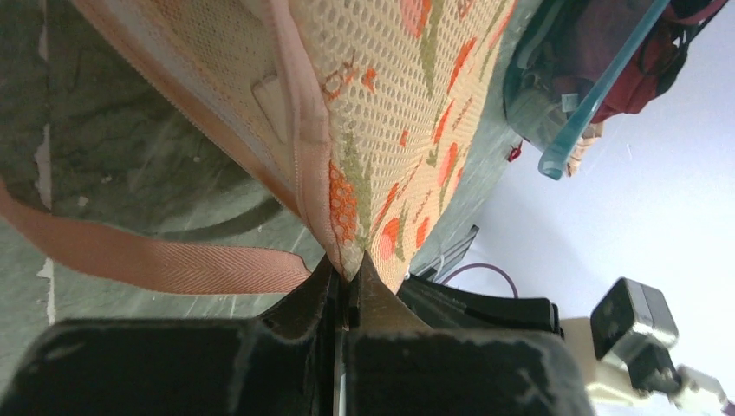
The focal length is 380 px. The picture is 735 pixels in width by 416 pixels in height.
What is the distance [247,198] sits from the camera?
6.48 inches

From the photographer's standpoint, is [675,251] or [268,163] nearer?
[268,163]

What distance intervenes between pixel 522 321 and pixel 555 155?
17.7cm

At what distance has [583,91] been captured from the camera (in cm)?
31.8

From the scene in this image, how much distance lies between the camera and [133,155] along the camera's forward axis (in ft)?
0.372

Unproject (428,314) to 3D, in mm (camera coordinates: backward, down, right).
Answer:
(-239, 66, 40)

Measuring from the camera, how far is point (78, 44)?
88 millimetres

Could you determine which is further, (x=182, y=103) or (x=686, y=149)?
(x=686, y=149)

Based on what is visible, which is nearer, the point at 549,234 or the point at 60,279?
the point at 60,279

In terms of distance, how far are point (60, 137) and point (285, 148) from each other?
58 mm

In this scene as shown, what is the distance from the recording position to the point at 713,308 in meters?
0.523

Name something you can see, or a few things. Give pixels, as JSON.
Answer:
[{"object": "mesh", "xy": [407, 104]}]

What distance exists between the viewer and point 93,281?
0.126m

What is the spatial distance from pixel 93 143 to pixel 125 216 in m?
0.029

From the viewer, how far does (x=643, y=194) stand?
0.546 meters

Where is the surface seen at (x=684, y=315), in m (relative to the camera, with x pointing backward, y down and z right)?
(-0.545, 0.154, 0.468)

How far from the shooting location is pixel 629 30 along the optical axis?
0.888ft

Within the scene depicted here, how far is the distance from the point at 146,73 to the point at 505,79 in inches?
12.94
